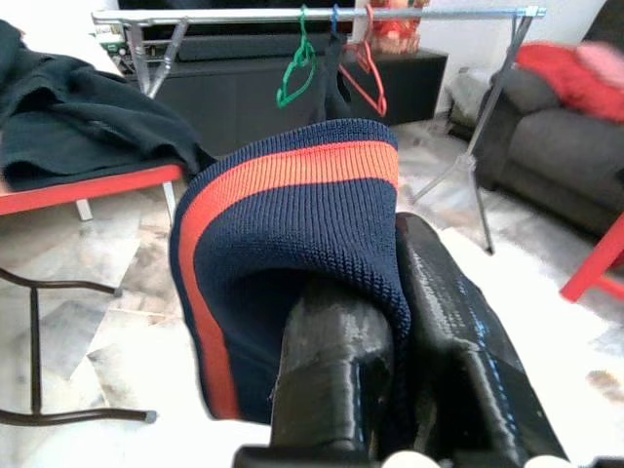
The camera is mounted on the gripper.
How far is the surface at (335, 178) away from the surface at (574, 298)? (in centimeters) Roughly is fine. Format: JSON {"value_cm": 153}
Estimate the distance that separates the navy garment located at (292, 224) and the surface at (621, 247). (in centimeters) Roughly is fine. Format: JSON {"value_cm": 144}
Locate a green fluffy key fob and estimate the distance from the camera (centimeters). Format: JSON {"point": null, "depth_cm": null}
Say the depth of the surface at (392, 303). (in centimeters) Roughly is fine. Format: JSON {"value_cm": 6}
